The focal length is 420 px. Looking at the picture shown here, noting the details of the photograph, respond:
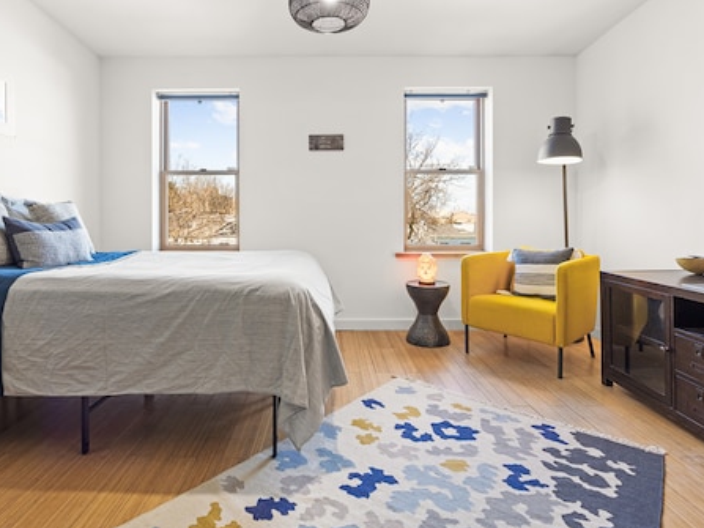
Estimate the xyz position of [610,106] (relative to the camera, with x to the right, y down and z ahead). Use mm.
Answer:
(2200, -1361, 3823)

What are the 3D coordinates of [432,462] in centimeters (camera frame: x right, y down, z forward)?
(34, 85, 188)

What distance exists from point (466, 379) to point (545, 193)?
7.64ft

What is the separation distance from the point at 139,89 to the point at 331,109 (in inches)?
74.9

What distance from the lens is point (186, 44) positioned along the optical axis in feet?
12.3

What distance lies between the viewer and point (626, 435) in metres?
2.21

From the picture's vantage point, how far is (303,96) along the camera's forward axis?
13.5ft

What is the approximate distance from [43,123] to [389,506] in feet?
11.8

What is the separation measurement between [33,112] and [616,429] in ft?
14.1

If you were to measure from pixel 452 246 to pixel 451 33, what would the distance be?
1961mm

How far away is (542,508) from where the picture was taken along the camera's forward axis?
1.60 meters

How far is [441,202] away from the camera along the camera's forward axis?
445 centimetres

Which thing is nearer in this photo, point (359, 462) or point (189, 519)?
point (189, 519)

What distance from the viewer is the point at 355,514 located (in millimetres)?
1508

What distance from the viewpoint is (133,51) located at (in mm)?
3859

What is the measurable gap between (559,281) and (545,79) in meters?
2.40

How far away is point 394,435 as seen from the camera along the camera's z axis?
6.88 feet

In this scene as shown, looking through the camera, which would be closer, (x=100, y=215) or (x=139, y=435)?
(x=139, y=435)

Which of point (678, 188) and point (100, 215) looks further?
point (100, 215)

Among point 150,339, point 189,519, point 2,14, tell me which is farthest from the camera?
point 2,14

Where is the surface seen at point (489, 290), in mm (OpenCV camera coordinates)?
(1117, 218, 3629)

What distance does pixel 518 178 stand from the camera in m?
4.31

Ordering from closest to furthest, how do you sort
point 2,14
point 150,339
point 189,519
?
point 189,519 < point 150,339 < point 2,14
